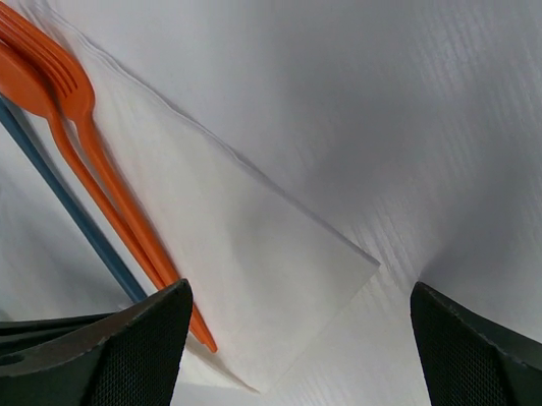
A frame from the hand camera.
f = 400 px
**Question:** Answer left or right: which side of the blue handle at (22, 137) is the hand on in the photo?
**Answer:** right

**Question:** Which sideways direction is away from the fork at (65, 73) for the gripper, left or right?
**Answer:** right

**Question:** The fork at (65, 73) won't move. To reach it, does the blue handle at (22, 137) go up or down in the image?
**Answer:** up

